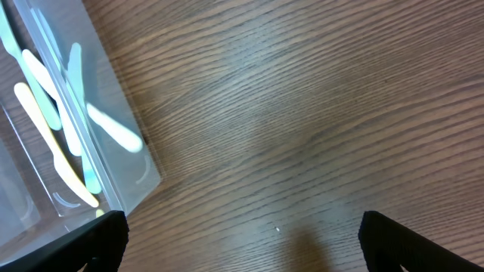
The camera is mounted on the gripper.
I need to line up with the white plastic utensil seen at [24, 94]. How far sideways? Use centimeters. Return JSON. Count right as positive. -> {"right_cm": -26.1}
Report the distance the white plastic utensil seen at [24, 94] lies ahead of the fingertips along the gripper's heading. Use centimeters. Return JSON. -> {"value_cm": 21.2}
